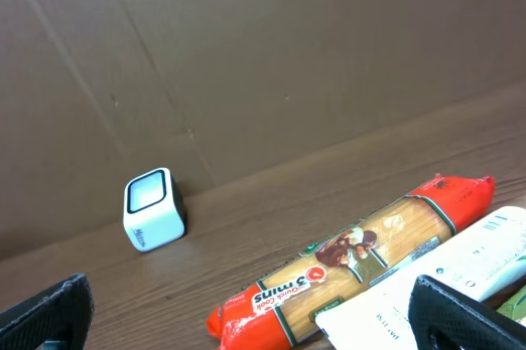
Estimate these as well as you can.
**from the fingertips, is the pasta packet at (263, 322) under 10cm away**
No.

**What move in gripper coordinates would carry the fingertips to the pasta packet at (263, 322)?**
Right 1.1cm, then down 15.8cm, then forward 12.9cm.

